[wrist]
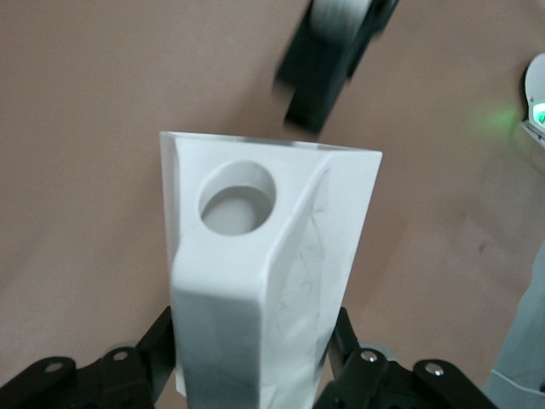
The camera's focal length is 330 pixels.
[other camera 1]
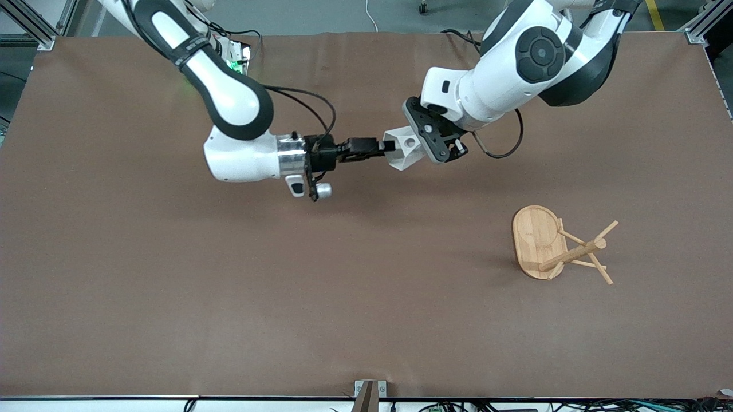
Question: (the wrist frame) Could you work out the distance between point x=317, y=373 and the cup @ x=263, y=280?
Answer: About 8.1 centimeters.

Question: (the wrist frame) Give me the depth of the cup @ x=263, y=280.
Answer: About 9.2 centimeters.

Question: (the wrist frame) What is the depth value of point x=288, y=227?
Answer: About 10.2 centimeters.

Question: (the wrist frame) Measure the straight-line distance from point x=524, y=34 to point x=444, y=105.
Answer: About 27.4 centimeters.

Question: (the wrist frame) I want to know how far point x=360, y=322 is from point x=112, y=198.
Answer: About 44.5 centimeters.

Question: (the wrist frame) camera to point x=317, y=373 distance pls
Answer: About 14.8 centimeters.

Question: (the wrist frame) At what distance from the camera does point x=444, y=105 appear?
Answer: About 62.7 centimeters.

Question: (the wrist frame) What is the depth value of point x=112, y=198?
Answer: About 44.4 centimeters.

